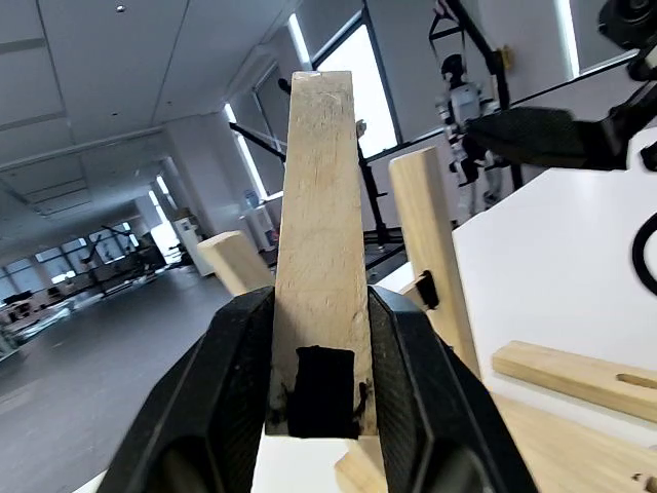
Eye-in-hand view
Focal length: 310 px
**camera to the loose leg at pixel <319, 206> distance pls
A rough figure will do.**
It's about 10 cm away.

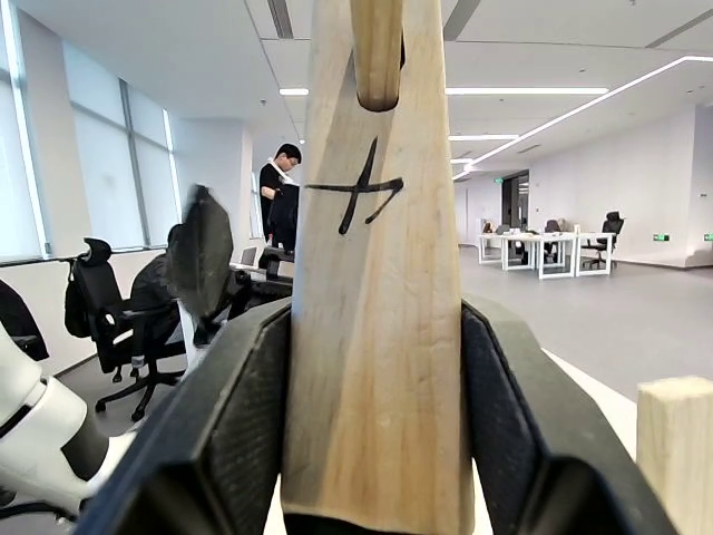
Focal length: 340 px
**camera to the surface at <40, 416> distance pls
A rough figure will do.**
It's about 24 cm away.

